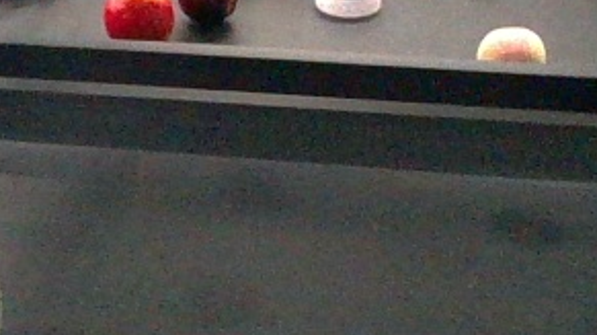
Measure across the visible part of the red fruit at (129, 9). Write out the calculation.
Actual span ≈ 9.0 cm
Edge pixels: (105, 9), (173, 9)
Span in the image = 173 - 105 = 68 px
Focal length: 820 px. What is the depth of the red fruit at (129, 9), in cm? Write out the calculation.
Depth = focal length * actual span / span in the image = 820 * 9.0 / 68 = 108.5 cm
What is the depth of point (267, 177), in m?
0.835
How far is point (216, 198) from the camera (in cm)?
80.8
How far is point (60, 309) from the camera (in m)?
0.688
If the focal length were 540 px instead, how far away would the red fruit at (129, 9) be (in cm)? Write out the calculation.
Depth = focal length * actual span / span in the image = 540 * 9.0 / 68 = 71.5 cm
